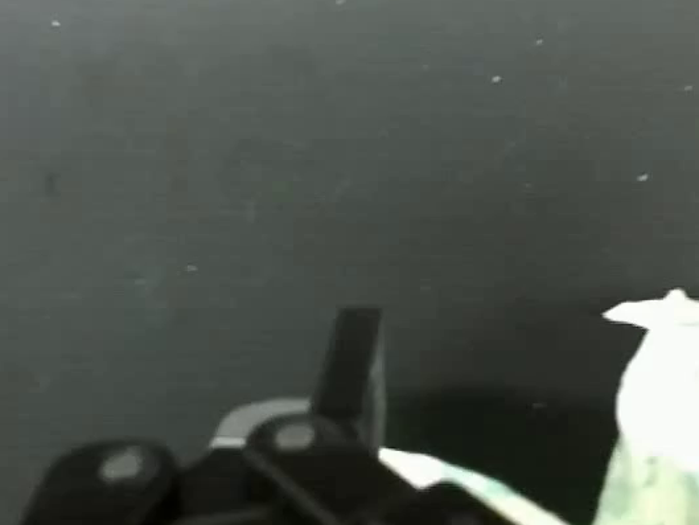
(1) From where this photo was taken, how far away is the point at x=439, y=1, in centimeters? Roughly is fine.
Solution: That's 29 centimeters.
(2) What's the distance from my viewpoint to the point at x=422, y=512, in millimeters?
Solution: 94 millimeters.
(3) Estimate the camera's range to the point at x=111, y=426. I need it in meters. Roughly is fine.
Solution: Maybe 0.37 meters.
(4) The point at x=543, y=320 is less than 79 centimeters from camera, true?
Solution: Yes.
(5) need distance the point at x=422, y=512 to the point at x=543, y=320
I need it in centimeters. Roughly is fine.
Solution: Somewhere around 23 centimeters.
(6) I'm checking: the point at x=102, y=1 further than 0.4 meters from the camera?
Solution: No.
